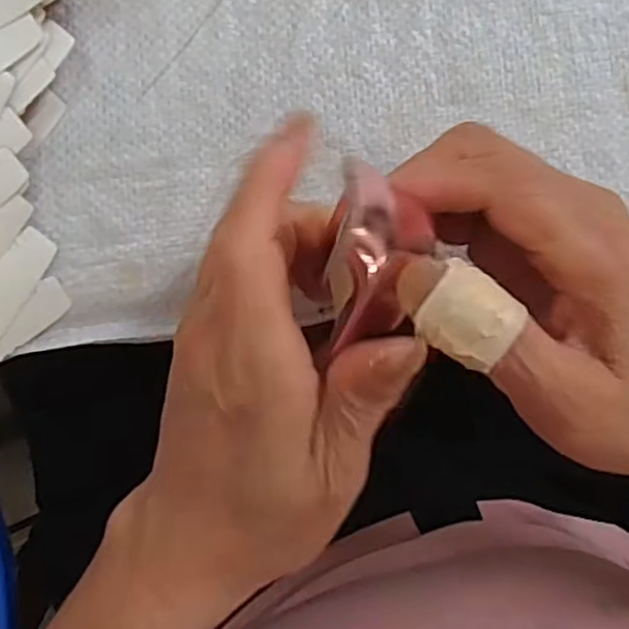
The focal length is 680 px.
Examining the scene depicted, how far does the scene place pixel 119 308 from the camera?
0.263 m

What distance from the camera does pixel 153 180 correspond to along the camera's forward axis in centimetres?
25.5

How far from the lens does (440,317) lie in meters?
0.170

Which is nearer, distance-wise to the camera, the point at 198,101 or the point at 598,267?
the point at 598,267

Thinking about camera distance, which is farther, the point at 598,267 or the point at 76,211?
the point at 76,211

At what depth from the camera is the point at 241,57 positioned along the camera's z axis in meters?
0.253

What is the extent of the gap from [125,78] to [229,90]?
0.041m

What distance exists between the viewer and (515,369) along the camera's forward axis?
175 millimetres

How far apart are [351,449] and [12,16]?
183 mm

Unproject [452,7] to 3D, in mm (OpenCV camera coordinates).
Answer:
(55, -123, 256)

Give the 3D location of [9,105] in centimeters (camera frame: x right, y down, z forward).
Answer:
(-10.9, -7.5, 23.1)

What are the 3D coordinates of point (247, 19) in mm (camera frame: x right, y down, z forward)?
(-26, -117, 251)

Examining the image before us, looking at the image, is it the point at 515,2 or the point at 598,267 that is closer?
the point at 598,267

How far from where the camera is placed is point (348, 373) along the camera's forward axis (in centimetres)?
18.5

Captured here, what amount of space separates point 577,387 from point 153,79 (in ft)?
0.603

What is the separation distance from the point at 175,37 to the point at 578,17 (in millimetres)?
162

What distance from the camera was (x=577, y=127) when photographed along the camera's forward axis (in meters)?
0.264

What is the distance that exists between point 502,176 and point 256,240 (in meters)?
0.066

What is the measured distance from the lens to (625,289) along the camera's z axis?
0.174 m

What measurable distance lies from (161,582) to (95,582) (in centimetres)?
3.5

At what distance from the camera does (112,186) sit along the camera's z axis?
254mm
